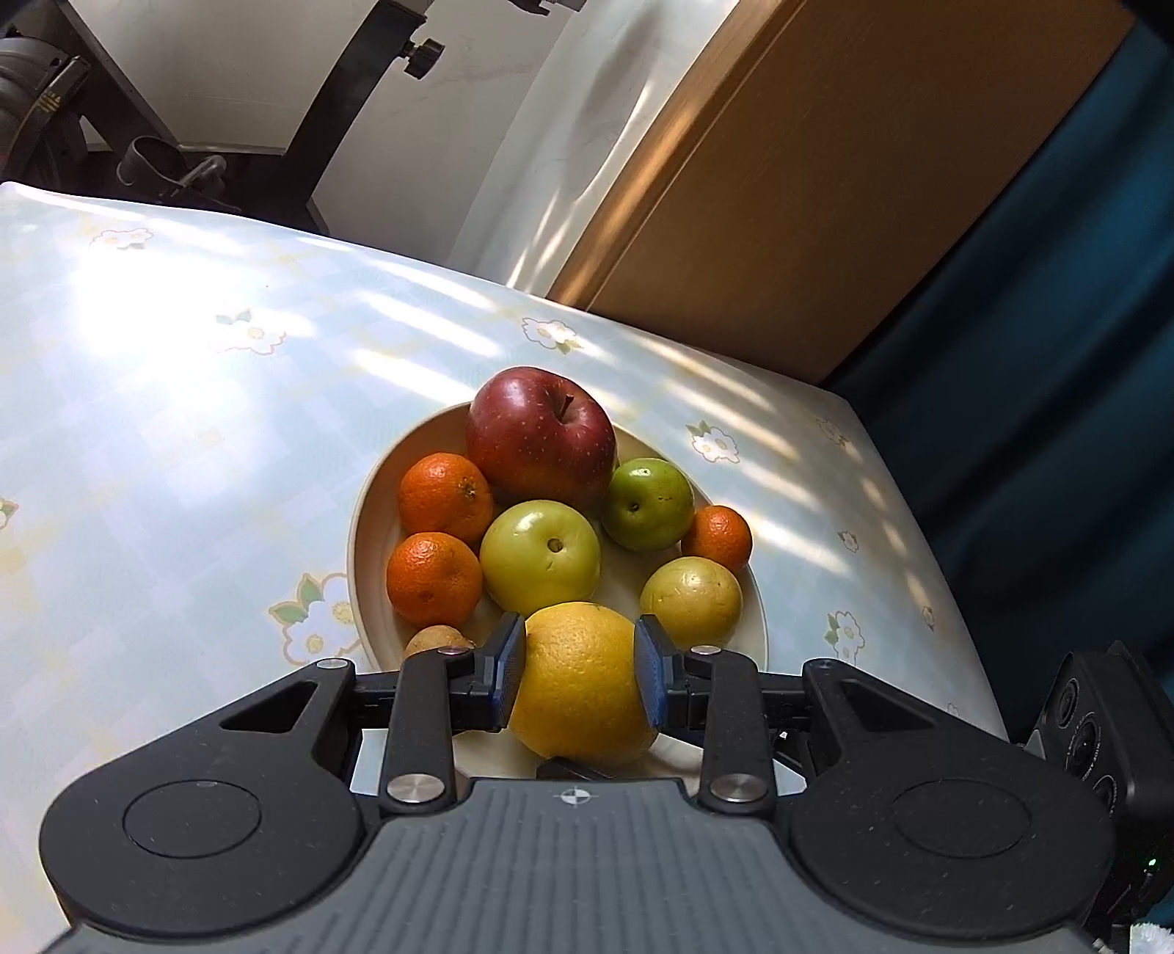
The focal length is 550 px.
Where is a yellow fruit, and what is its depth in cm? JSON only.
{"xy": [577, 707], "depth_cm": 14.4}
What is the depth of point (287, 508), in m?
0.205
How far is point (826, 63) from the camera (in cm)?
27.3
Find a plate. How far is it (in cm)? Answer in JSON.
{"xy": [483, 753], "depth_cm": 16.7}
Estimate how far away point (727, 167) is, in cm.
35.1
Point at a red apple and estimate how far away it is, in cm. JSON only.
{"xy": [540, 435], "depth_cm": 21.6}
